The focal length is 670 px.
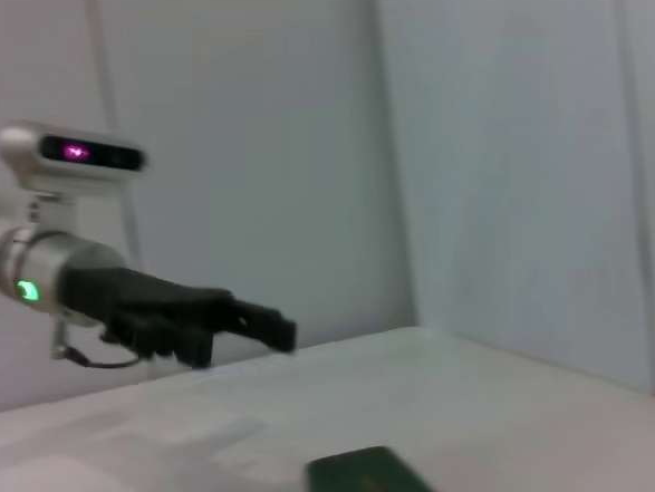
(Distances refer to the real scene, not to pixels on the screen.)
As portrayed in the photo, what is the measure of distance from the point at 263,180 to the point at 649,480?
567mm

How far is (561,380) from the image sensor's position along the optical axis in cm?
69.1

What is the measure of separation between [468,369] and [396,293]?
0.789 feet

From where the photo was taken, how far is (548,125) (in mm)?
668

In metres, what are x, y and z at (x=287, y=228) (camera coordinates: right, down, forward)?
(-0.054, -0.024, 0.901)

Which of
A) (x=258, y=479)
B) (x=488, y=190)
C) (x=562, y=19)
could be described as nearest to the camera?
(x=258, y=479)

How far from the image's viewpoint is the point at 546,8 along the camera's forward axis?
2.114ft

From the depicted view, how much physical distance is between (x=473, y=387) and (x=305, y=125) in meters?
0.408

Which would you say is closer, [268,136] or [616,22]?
[616,22]

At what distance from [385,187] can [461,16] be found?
0.892 feet

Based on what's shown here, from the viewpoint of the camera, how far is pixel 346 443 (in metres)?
0.595

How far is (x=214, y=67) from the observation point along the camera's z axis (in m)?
0.837

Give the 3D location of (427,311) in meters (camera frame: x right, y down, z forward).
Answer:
(0.143, 0.094, 0.956)

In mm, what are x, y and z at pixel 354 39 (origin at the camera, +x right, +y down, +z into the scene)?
(36, -280, 916)

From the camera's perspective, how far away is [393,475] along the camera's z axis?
488 mm

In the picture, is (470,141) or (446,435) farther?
(470,141)

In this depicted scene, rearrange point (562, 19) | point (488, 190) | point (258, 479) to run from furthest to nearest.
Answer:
point (488, 190)
point (562, 19)
point (258, 479)

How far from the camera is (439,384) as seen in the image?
723 mm

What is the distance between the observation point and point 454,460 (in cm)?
53.6

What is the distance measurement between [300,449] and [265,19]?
537 millimetres

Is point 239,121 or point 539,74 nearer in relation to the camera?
point 539,74

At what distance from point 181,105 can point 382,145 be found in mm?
285

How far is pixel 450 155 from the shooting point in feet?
2.737
